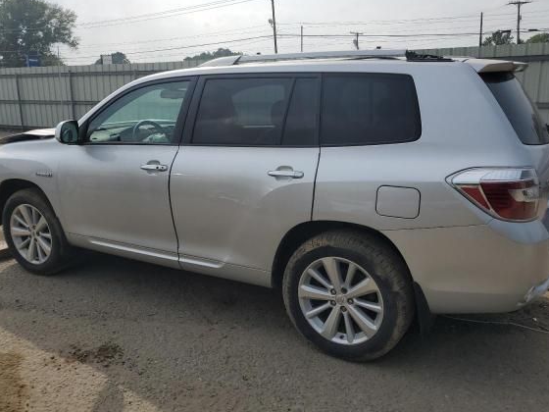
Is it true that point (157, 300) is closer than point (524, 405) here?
No

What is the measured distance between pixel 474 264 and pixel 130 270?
3265mm

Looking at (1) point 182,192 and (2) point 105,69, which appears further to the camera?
(2) point 105,69

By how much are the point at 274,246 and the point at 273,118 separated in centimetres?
84

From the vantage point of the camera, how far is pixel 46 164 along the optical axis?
14.5ft

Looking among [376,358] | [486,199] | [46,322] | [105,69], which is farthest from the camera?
[105,69]

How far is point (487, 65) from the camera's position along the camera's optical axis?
2970 millimetres

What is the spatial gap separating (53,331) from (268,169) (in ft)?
6.37

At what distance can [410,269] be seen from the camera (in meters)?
2.90

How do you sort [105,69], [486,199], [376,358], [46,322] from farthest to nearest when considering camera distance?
[105,69], [46,322], [376,358], [486,199]

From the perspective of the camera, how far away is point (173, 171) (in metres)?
3.68

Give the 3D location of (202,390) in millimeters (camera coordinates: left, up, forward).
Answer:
(411, -1055, 2972)

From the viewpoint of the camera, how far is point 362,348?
3.15 meters

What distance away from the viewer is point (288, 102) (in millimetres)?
3377

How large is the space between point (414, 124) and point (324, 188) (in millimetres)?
629

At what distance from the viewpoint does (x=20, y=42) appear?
72.8 m

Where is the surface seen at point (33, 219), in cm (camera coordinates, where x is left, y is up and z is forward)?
(215, -12, 468)

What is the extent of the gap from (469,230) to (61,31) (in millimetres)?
82713

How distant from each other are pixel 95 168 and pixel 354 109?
2.15 metres

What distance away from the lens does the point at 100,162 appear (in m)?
4.10

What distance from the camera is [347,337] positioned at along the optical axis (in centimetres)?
321

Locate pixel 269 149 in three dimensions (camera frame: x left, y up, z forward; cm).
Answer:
(3, 36, 335)
